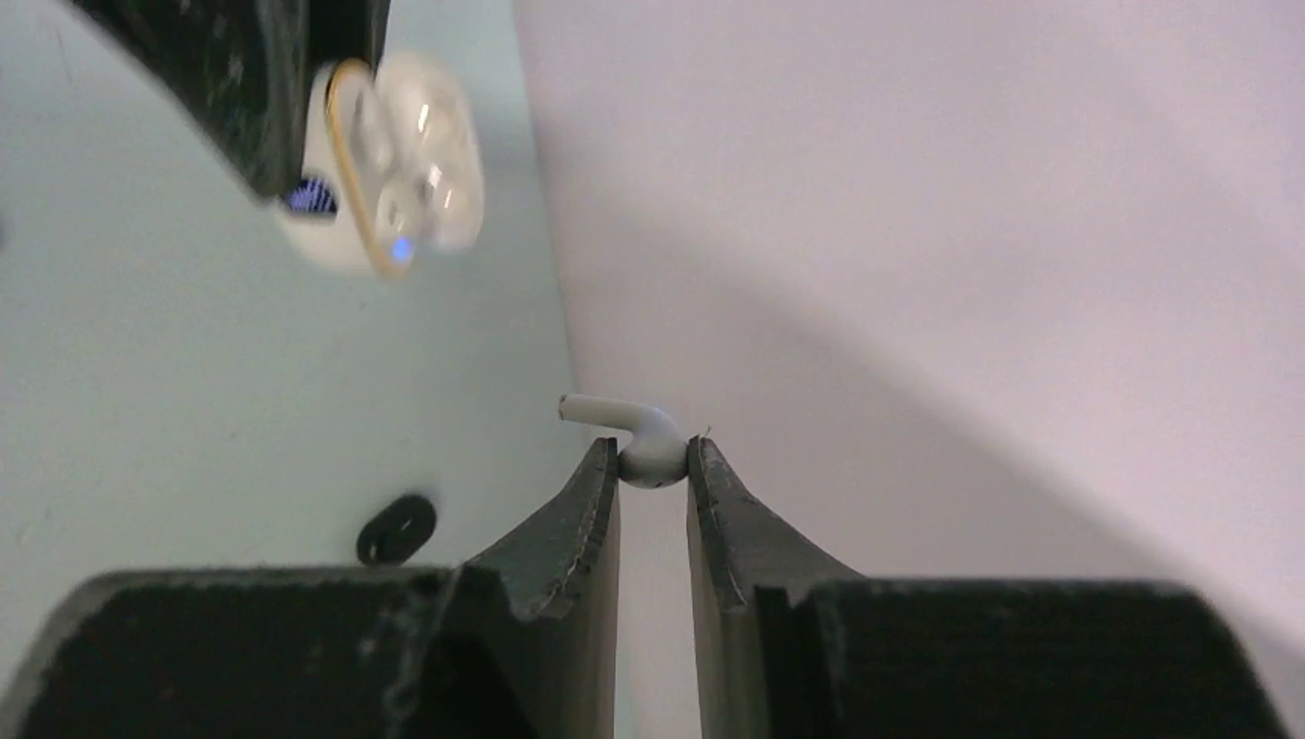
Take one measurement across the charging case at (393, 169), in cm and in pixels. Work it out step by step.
True size ≈ 4.9 cm
Edges: (304, 140), (484, 199)
Size in the image = √((484 − 304)² + (199 − 140)²) = 189 px
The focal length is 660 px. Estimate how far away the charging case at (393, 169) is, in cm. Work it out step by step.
Depth = focal length × true size / size in the image = 660 × 4.9 / 189 = 17.1 cm
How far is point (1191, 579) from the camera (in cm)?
52.6
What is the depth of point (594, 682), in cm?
6.8
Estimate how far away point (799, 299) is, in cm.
60.8
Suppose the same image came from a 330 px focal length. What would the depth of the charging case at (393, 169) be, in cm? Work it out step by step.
Depth = focal length × true size / size in the image = 330 × 4.9 / 189 = 8.6 cm
